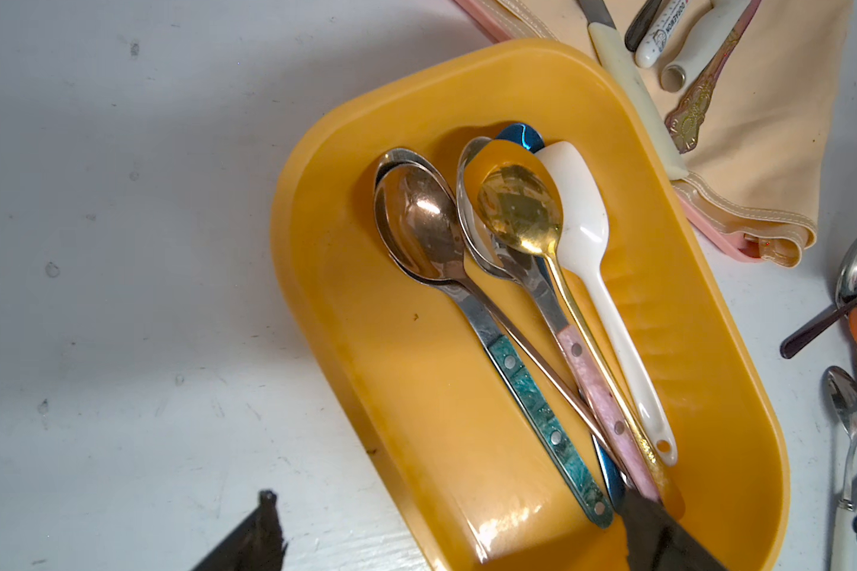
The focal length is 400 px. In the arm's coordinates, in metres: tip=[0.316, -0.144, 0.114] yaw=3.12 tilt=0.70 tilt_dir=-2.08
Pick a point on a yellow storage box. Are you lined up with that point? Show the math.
Yellow storage box: pixel (392, 374)
Going straight down, the gripper lands at: (373, 433)
Offset right in the picture ≈ 0.008 m
Offset up in the picture ≈ 0.025 m
Picture right, in the arm's axes = (cos(yaw), sin(yaw)) = (cos(3.12), sin(3.12)) = (-1.000, 0.022)
Picture up, in the arm's axes = (-sin(yaw), cos(yaw)) = (-0.022, -1.000)
Move = offset right * picture right + offset up * picture up = 0.008 * (-1.000, 0.022) + 0.025 * (-0.022, -1.000) = (-0.009, -0.025) m
Goal = tip + move = (0.316, -0.144) + (-0.009, -0.025) = (0.307, -0.169) m
Length of the move = sqrt((-0.009)^2 + (-0.025)^2) = 0.027 m
Lined up (within 0.02 m)? 0.027 >= 0.02, so no
